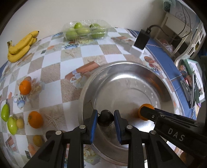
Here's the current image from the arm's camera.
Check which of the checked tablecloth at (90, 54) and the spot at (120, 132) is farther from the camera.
the checked tablecloth at (90, 54)
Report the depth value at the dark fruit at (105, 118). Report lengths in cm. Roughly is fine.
11 centimeters
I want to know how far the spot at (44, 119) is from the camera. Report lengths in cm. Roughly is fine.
13 centimeters
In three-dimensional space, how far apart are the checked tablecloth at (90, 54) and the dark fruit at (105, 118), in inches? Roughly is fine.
7 inches
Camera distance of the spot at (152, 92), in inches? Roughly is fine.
8 inches
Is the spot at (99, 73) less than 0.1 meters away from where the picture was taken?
no
